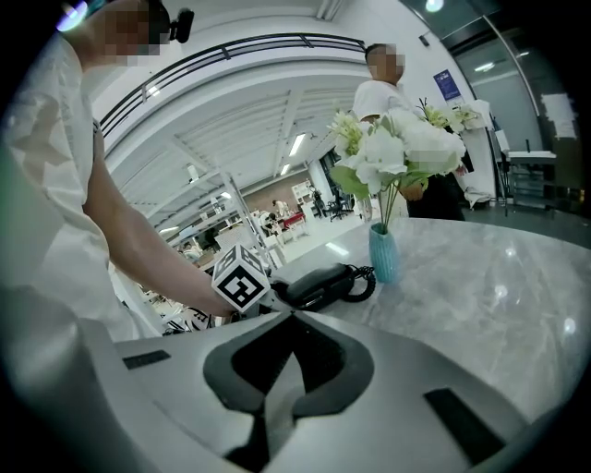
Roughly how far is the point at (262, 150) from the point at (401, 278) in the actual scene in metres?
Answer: 3.84 metres
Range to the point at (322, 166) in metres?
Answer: 4.57 metres
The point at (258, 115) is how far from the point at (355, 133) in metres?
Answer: 2.68 metres
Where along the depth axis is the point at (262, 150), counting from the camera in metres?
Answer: 3.13 metres
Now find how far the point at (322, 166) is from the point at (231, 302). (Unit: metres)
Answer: 5.20 metres
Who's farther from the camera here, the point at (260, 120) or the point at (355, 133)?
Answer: the point at (260, 120)
